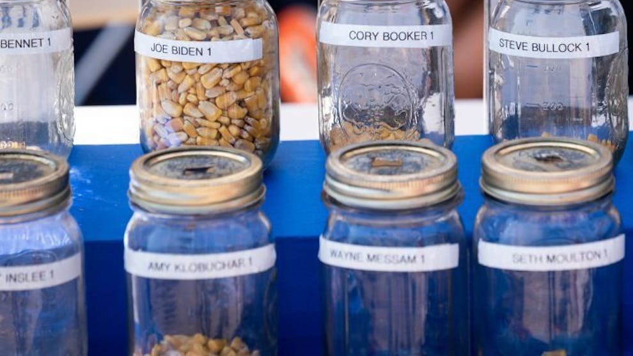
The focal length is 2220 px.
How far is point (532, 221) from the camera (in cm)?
116.2
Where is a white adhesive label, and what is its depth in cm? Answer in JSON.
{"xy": [199, 264], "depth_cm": 115.1}
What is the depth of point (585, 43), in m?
1.27
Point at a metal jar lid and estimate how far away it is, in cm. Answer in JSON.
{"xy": [392, 176], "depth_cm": 114.7}
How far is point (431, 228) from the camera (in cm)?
116.4
